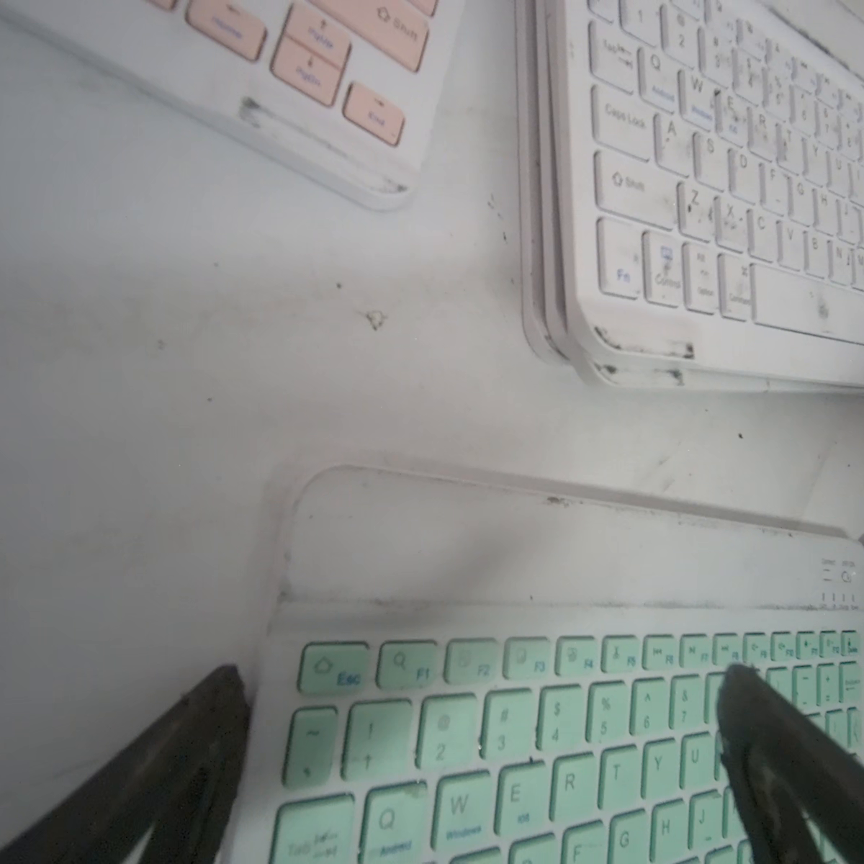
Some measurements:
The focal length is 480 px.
Operator: What's the lateral misalignment of the mint green keypad seen at (547, 748) relative to the jaws?
Robot: right by 16 millimetres
Operator: Using the camera on my hand, how far up or down is the mint green keypad seen at (547, 748) from where I point?
(a) up by 41 millimetres
(b) down by 41 millimetres
Robot: b
Operator: Forward gap along the tool axis between gripper tips and the mint green keypad seen at (547, 748)?
(a) 15 millimetres
(b) 25 millimetres
Robot: a
